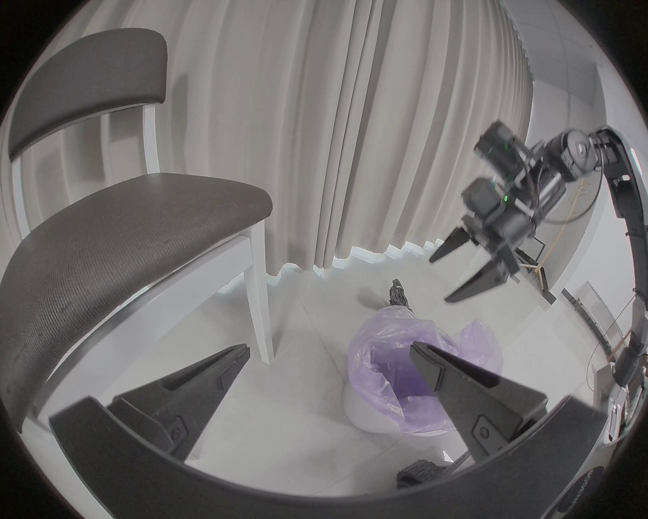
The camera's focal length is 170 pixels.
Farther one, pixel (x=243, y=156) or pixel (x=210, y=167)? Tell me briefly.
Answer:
Pixel (x=243, y=156) is farther.
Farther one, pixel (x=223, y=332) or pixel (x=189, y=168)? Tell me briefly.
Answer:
Pixel (x=223, y=332) is farther.
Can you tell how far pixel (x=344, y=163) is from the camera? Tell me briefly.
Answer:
Looks like 526 mm.
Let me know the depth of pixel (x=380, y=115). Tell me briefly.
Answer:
Estimated at 502 mm.
